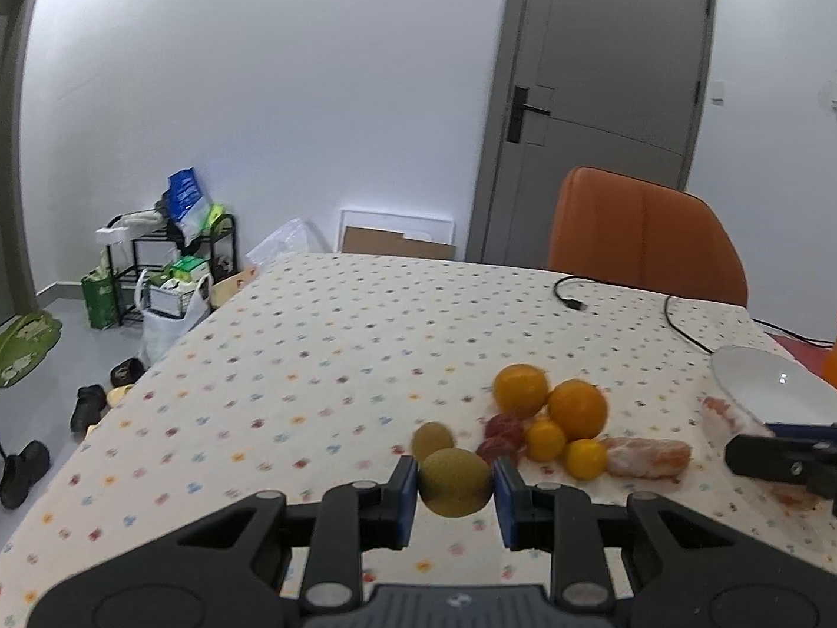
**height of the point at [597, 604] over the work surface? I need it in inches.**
4.6 inches.

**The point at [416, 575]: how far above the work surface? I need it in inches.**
0.0 inches.

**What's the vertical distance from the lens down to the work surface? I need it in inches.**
6.8 inches.

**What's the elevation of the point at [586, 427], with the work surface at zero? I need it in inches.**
0.7 inches.

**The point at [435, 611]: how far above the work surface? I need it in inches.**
4.5 inches.

